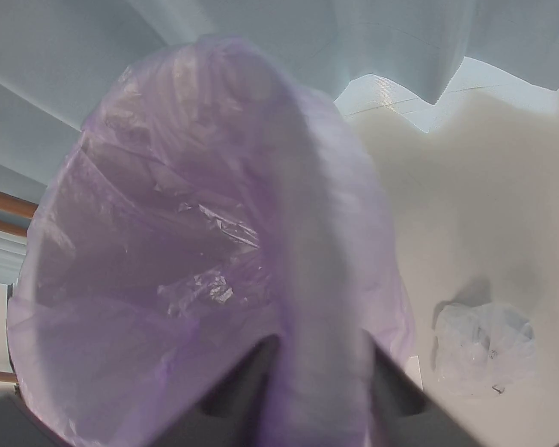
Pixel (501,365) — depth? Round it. 11 cm
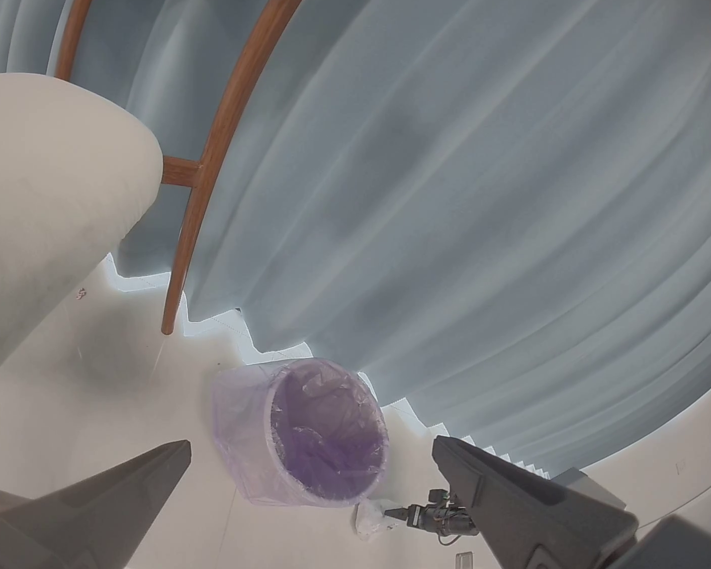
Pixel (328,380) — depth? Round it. 48 cm
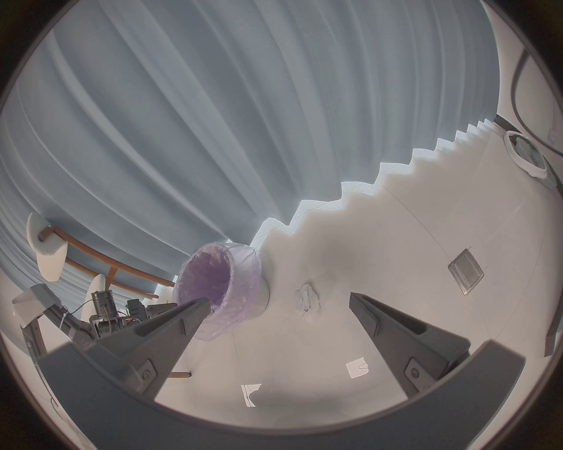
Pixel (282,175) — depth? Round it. 51 cm
